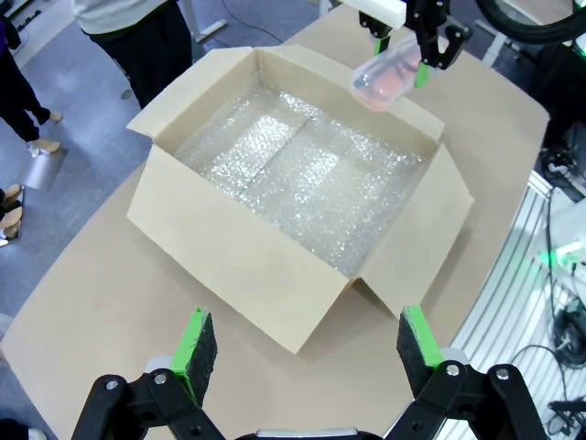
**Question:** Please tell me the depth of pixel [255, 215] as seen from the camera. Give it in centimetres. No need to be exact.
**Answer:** 42 cm

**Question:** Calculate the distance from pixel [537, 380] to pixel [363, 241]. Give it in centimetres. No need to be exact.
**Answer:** 56 cm

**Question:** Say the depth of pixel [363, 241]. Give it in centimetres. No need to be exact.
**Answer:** 49 cm

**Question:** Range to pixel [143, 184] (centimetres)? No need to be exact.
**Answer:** 47 cm

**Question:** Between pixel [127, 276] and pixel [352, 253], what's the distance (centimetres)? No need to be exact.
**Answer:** 36 cm

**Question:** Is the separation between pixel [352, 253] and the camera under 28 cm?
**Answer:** no

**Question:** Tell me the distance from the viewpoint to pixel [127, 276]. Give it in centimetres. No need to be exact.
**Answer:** 49 cm

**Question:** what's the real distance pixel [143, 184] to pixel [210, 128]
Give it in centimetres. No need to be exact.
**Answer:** 16 cm

